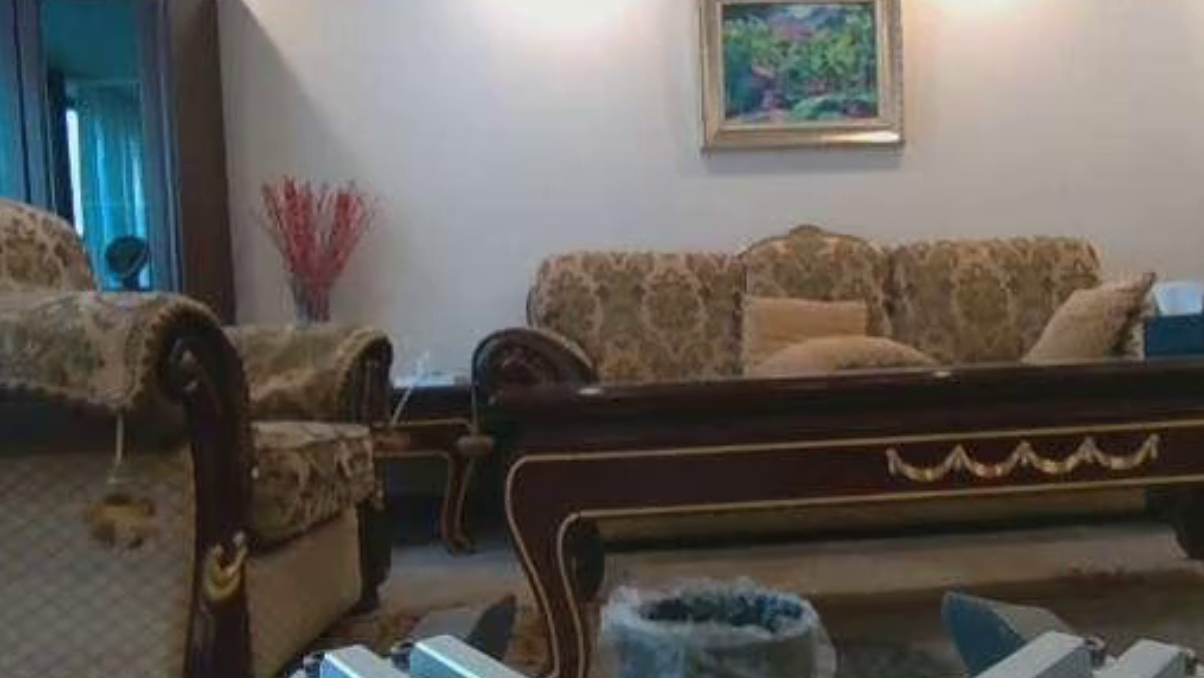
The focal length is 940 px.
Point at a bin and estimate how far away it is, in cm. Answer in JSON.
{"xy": [671, 641], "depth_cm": 96.0}
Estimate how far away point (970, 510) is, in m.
2.816
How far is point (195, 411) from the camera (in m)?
1.340
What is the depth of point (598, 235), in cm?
367.8
